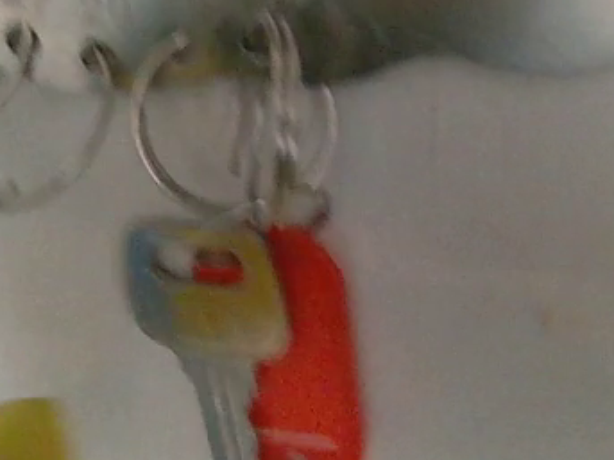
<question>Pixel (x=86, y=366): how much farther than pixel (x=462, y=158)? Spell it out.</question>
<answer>Three centimetres.</answer>
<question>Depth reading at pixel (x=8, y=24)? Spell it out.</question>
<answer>Nine centimetres.</answer>
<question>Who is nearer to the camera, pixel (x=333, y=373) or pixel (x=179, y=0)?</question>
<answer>Pixel (x=179, y=0).</answer>
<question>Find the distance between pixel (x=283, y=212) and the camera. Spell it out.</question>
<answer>Nine centimetres.</answer>
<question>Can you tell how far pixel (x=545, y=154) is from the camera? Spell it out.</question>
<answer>Eight centimetres.</answer>
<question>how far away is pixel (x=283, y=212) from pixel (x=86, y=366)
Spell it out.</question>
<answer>Four centimetres.</answer>
